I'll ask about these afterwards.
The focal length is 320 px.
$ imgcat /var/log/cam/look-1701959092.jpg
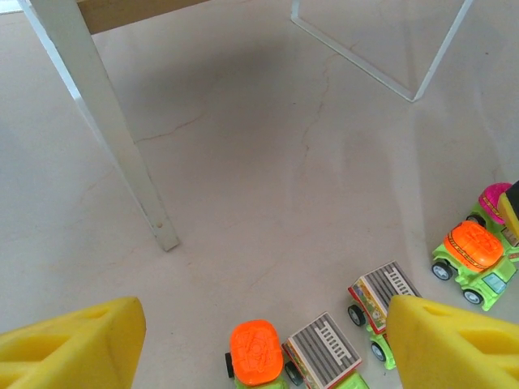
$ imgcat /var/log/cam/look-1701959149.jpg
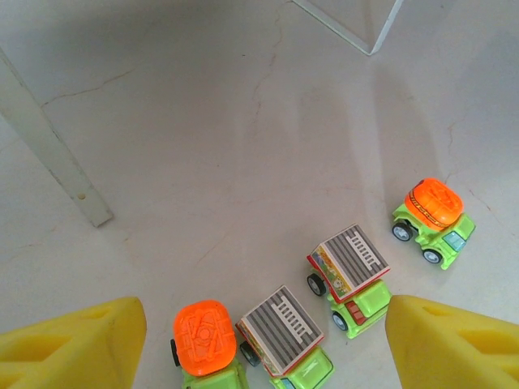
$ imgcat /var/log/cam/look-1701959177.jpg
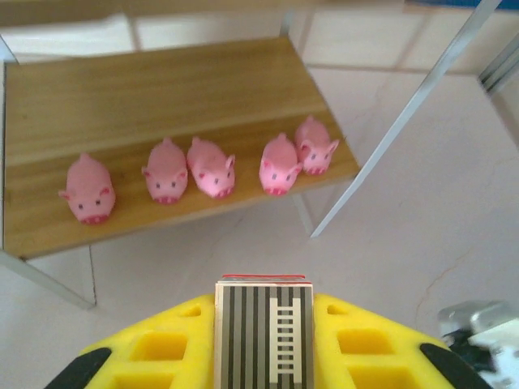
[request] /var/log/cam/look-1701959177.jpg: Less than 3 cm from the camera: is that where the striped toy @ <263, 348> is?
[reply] no
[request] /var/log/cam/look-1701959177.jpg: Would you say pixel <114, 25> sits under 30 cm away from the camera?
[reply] no
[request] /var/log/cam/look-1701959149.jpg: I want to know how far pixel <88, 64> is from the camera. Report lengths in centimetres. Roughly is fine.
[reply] 26 cm
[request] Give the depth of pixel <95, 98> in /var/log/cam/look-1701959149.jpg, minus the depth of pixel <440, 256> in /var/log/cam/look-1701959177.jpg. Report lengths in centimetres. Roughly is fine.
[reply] -21 cm
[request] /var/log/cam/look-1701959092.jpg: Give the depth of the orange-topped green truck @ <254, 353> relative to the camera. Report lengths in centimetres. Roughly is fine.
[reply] 16 cm
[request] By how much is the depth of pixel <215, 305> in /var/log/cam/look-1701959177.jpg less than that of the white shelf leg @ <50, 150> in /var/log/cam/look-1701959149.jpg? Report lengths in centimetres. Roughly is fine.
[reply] 5 cm
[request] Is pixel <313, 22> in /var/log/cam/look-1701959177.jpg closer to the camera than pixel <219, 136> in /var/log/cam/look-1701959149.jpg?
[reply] no
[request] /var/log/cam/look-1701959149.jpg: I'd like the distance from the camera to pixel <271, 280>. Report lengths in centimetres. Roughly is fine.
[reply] 19 cm
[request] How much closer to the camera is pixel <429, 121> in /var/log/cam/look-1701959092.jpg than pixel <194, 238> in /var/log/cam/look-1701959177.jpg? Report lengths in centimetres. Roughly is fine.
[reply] 10 cm
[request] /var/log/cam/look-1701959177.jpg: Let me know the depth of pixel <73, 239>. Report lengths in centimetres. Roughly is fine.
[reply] 23 cm
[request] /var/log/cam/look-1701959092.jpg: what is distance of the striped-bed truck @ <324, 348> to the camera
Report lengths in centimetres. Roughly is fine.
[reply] 16 cm
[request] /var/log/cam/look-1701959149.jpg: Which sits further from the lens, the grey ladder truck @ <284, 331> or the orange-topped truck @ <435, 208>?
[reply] the orange-topped truck
